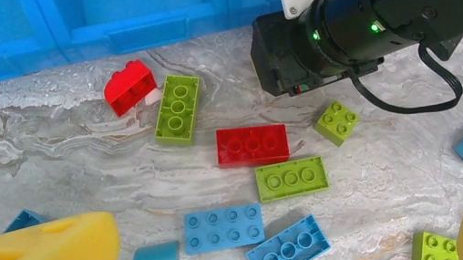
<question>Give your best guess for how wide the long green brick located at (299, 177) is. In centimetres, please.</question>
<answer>3.1 centimetres</answer>
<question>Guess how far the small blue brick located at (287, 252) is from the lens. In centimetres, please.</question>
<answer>29.2 centimetres</answer>
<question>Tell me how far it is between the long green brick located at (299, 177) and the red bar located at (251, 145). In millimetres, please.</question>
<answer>52 millimetres</answer>
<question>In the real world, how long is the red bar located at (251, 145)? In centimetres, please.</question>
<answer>6.2 centimetres</answer>
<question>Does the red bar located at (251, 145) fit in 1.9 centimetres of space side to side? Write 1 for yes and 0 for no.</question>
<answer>0</answer>
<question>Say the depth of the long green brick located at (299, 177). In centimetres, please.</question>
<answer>32.5 centimetres</answer>
